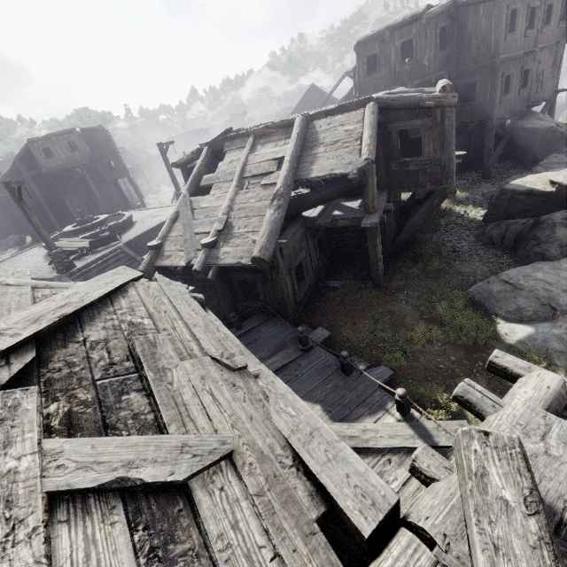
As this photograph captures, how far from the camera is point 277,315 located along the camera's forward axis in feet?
28.9

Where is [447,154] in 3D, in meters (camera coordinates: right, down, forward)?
(5.38, -4.22, 9.29)

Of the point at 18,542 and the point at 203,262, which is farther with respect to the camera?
the point at 203,262

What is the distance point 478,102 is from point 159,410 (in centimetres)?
2094

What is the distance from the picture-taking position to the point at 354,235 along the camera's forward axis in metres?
12.0

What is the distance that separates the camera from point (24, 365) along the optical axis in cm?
250

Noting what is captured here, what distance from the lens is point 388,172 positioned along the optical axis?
33.8 feet

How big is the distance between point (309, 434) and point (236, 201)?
27.6 feet

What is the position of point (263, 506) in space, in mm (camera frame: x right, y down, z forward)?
(-154, 1725, 2195)

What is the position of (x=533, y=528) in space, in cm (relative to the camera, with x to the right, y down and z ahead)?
(138, 135, 156)

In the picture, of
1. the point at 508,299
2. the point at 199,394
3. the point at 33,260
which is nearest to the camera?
the point at 199,394

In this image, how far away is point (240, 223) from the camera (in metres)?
9.10

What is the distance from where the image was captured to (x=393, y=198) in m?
10.6

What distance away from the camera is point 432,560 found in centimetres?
177

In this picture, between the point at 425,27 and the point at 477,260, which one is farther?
the point at 425,27

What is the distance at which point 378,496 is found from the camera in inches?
85.1

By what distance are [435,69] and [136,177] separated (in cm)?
5102

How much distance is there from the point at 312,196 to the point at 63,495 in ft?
29.4

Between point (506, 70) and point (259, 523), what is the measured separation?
22046mm

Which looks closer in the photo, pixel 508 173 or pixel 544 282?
pixel 544 282

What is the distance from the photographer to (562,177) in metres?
9.91

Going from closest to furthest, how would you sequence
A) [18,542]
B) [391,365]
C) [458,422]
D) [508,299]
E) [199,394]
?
[18,542] < [199,394] < [458,422] < [391,365] < [508,299]

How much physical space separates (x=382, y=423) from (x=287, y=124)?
33.4 feet
